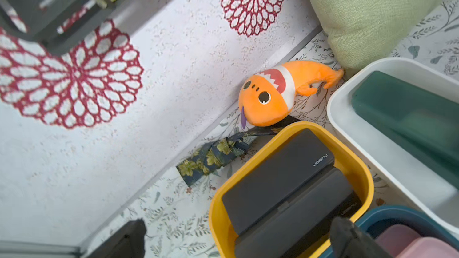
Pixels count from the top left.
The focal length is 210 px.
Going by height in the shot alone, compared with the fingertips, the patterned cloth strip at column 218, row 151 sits higher.
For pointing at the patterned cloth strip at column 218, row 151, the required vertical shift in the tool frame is down.
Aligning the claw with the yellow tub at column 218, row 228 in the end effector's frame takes 1.6 inches to the left and 8.9 inches down.
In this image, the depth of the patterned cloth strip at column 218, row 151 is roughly 17.0 inches.
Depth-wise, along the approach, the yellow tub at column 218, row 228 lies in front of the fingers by 6.4 inches.
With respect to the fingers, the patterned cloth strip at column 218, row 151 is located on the left.
